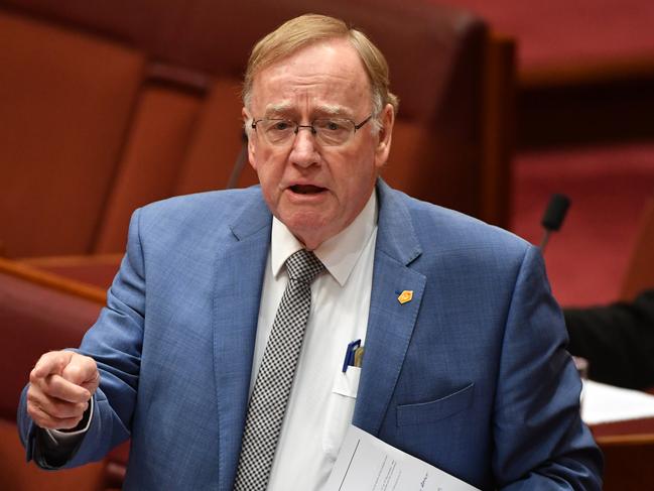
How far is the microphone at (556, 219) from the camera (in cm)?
946.9
